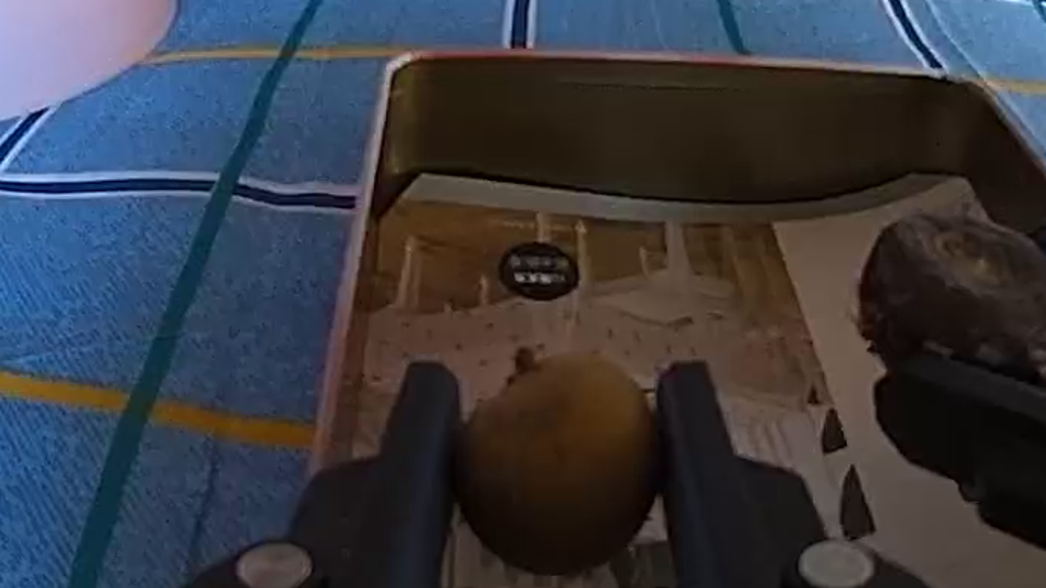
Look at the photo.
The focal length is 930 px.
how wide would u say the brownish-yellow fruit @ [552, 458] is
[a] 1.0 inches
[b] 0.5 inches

[a]

